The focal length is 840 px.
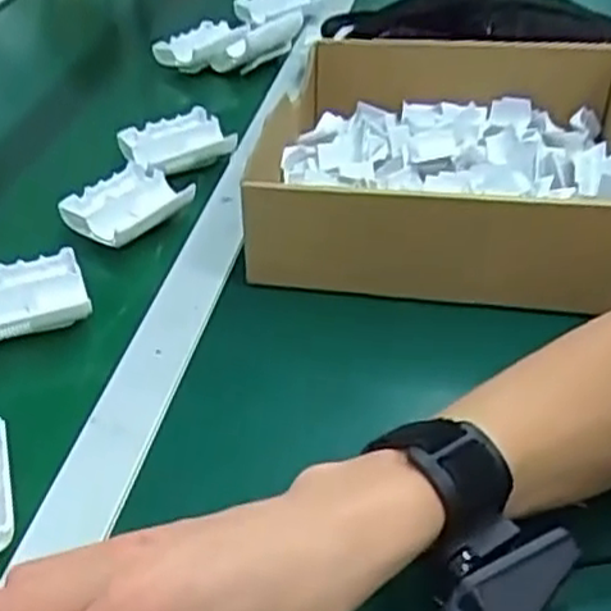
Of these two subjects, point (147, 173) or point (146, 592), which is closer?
point (146, 592)

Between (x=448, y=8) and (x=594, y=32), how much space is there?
112mm

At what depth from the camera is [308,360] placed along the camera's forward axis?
0.534m

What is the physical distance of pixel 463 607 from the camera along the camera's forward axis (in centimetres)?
30.4

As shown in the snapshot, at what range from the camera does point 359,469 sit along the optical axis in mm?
330

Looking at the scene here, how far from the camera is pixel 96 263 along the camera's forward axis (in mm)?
592

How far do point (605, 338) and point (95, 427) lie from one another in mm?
257

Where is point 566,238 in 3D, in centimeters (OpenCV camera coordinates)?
(14.1, -3.4, 48.8)

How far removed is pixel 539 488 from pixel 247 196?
0.804 feet

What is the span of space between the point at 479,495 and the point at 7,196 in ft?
2.723

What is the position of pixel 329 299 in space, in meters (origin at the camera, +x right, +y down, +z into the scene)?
(0.014, -0.003, 0.542)

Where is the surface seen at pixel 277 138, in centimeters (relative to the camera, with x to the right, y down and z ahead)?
(-2.1, -11.3, 60.6)

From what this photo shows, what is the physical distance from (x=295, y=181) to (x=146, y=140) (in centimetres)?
15.6

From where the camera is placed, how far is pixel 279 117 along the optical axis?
0.596m

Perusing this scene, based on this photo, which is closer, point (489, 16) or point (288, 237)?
point (288, 237)

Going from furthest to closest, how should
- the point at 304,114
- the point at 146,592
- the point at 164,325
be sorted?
1. the point at 304,114
2. the point at 164,325
3. the point at 146,592

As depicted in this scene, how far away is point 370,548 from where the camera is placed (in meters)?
0.293

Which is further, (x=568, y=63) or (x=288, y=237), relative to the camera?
(x=568, y=63)

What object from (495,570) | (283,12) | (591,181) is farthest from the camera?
(283,12)

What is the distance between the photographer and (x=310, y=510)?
12.04 inches

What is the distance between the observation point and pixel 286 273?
53.8 centimetres

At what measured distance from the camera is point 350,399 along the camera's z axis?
527 mm

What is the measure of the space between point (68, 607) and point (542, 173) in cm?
44.5
